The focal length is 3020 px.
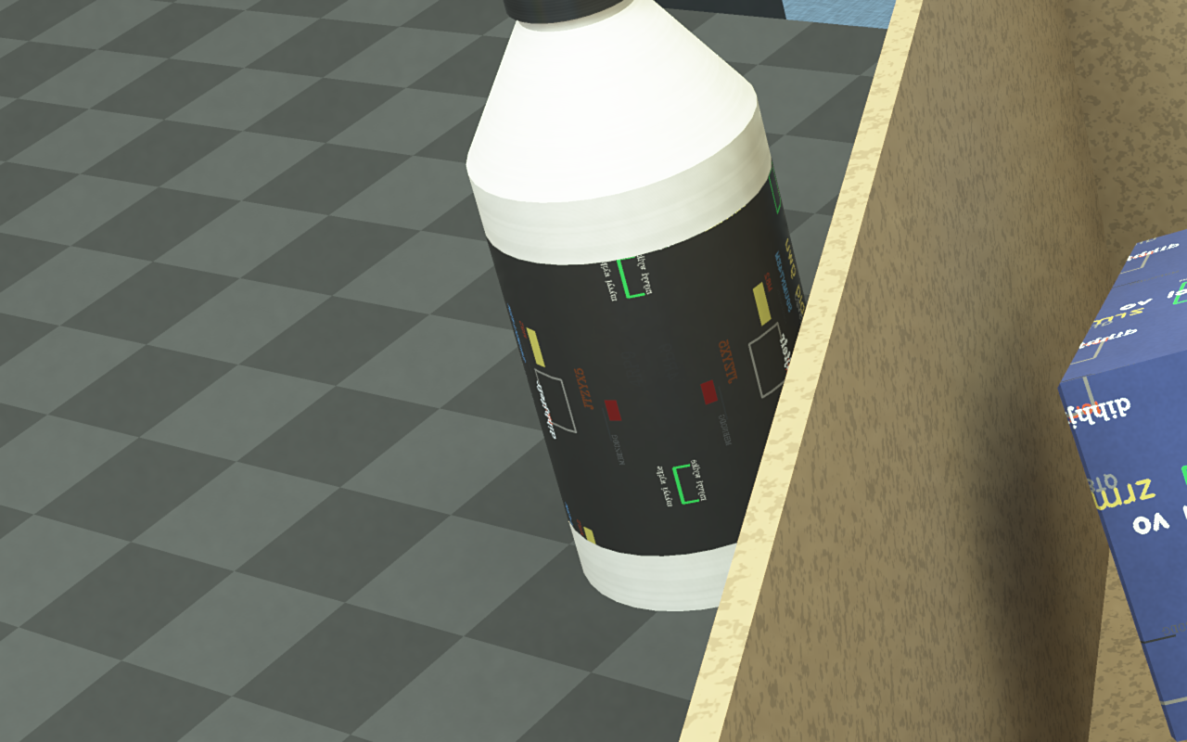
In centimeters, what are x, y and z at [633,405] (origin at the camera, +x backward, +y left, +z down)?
(-64.7, -0.9, 0.7)

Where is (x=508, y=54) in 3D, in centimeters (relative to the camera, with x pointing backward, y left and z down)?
(-63.7, 1.8, -6.7)

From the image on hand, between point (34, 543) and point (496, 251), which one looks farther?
point (34, 543)

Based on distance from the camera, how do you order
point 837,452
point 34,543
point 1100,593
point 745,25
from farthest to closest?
point 745,25
point 34,543
point 1100,593
point 837,452

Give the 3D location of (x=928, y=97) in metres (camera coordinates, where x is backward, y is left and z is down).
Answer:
(-0.498, -0.055, -0.045)

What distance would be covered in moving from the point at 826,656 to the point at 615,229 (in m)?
0.25

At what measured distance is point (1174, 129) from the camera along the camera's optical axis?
0.68m

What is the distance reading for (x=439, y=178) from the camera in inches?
35.69

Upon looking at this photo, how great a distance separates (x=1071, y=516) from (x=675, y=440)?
3.64 inches

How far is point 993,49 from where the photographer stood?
567mm

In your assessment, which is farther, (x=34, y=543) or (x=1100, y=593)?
(x=34, y=543)

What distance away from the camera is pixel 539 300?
25.31 inches

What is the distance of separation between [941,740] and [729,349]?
7.82 inches

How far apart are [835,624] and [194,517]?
0.39 meters

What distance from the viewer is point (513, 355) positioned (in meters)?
0.80

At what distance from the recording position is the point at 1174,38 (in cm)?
66.3

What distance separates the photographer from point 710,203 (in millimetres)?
630

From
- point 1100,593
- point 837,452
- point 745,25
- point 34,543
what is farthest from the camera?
point 745,25

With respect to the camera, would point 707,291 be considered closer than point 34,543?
Yes

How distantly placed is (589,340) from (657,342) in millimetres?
15

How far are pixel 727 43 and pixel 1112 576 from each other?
0.34 meters

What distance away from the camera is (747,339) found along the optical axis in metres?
0.65

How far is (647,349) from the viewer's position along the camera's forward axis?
0.64m
